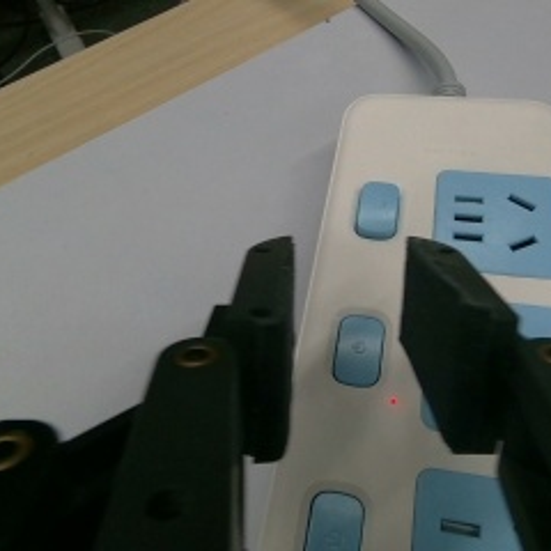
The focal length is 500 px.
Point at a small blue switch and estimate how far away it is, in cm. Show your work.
Location: (377, 216)
Edge pixels: (357, 211), (398, 211)
Span in pixels = 398 - 357 = 41 px
Physical span: about 1.2 cm
Depth = focal length * physical span / span in pixels = 500 * 1.2 / 41 = 14.6 cm
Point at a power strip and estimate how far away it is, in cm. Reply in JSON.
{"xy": [451, 175], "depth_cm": 14.8}
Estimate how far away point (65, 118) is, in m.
0.254
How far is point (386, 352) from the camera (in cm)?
12.3
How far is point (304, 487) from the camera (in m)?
0.109
